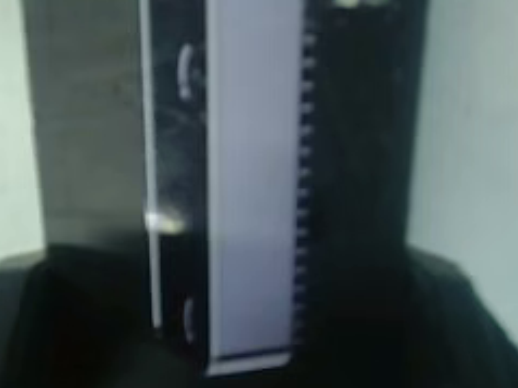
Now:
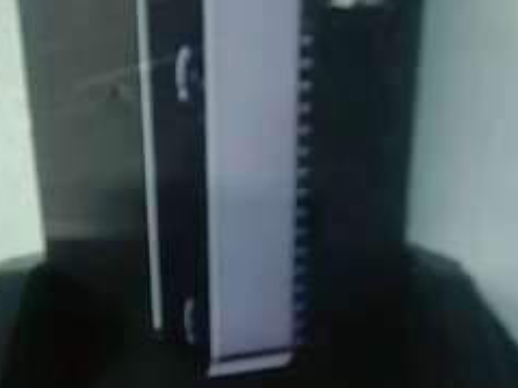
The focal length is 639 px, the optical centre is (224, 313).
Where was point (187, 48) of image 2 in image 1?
moved
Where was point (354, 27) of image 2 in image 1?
moved
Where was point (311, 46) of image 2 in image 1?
moved
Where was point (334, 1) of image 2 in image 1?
moved
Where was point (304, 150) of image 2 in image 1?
moved
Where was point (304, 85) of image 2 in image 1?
moved
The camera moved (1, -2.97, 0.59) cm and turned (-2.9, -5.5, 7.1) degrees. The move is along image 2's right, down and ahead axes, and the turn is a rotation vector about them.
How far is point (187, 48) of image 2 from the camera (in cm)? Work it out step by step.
Same point in image 1: it moved, so can't triangulate
Estimated depth ≈ 8.7 cm
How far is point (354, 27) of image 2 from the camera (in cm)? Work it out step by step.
Same point in image 1: it moved, so can't triangulate
Estimated depth ≈ 8.7 cm
